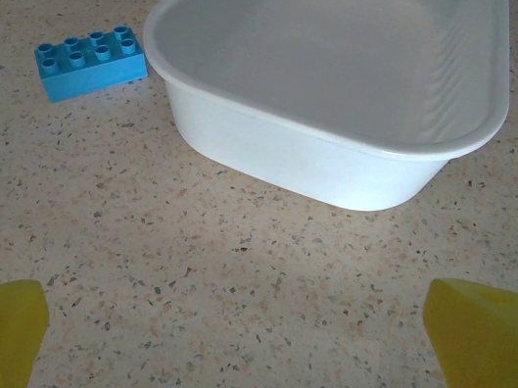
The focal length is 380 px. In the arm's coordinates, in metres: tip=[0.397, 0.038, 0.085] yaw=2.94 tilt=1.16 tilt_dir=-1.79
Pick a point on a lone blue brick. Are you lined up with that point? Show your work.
Lone blue brick: pixel (92, 64)
Where the gripper would land if lowered vertically: (226, 367)
Gap right in the image ≈ -0.083 m
Gap up in the image ≈ 0.162 m
Image right, in the arm's axes = (cos(yaw), sin(yaw)) = (cos(2.94), sin(2.94)) = (-0.980, 0.200)
Image up, in the arm's axes = (-sin(yaw), cos(yaw)) = (-0.200, -0.980)
Move = gap right × image right + gap up × image up = -0.083 × (-0.980, 0.200) + 0.162 × (-0.200, -0.980) = (0.049, -0.175) m
New position = tip + move = (0.397, 0.038) + (0.049, -0.175) = (0.446, -0.137) m
Length of the move = √(0.049² + (-0.175)²) = 0.182 m
Lined up (within 0.02 m)? 0.182 ≥ 0.02, so no
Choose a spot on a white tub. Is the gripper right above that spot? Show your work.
White tub: pixel (325, 164)
Where the gripper would land if lowered vertically: (226, 367)
Gap right in the image ≈ 0.041 m
Gap up in the image ≈ 0.071 m
Image right, in the arm's axes = (cos(yaw), sin(yaw)) = (cos(2.94), sin(2.94)) = (-0.980, 0.200)
Image up, in the arm's axes = (-sin(yaw), cos(yaw)) = (-0.200, -0.980)
Move = gap right × image right + gap up × image up = 0.041 × (-0.980, 0.200) + 0.071 × (-0.200, -0.980) = (-0.054, -0.061) m
New position = tip + move = (0.397, 0.038) + (-0.054, -0.061) = (0.343, -0.023) m
Length of the move = √((-0.054)² + (-0.061)²) = 0.081 m
Lined up (within 0.02 m)? 0.081 ≥ 0.02, so no
